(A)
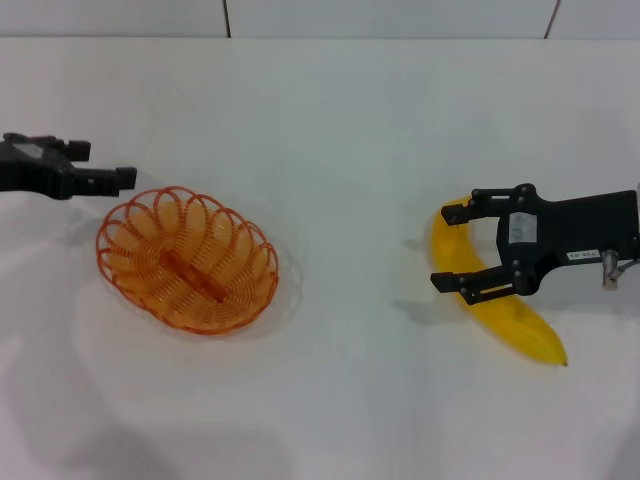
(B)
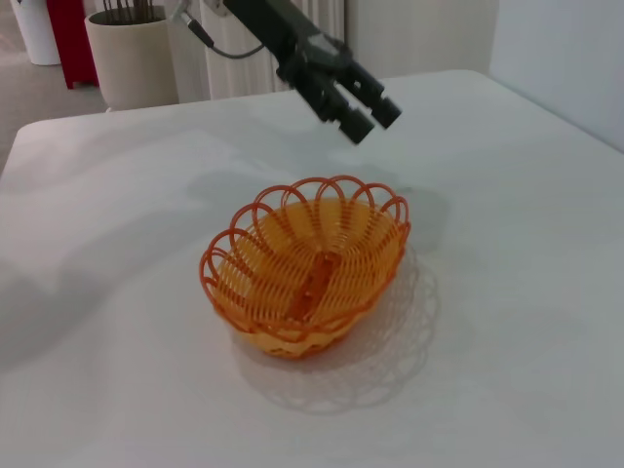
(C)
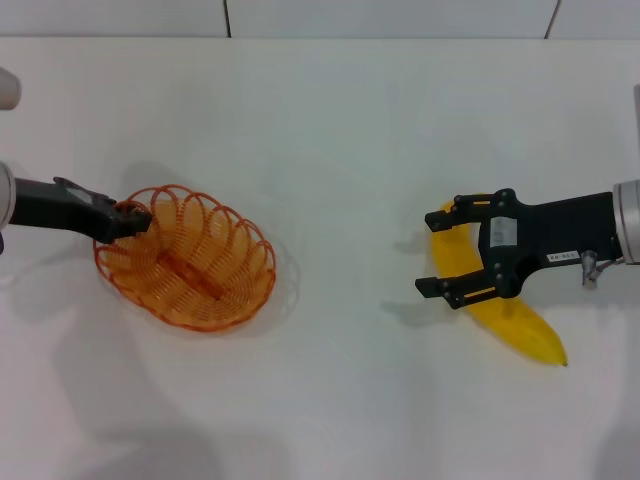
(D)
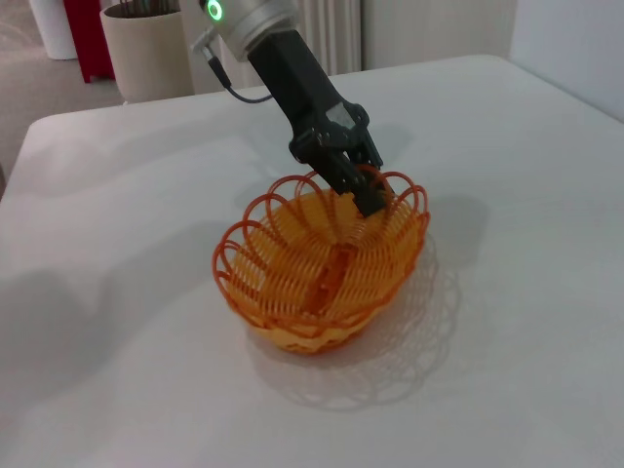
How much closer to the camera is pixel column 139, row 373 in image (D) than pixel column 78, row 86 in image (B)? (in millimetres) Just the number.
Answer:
2432
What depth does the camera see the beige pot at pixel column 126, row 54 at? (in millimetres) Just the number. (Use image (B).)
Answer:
2086
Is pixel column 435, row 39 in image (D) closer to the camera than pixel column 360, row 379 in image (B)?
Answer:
No.
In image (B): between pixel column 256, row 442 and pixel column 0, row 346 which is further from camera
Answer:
pixel column 0, row 346
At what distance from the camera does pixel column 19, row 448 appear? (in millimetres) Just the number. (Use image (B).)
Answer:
307
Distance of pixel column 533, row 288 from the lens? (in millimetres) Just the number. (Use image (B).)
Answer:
409
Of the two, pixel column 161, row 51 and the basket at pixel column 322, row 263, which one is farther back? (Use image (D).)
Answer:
pixel column 161, row 51
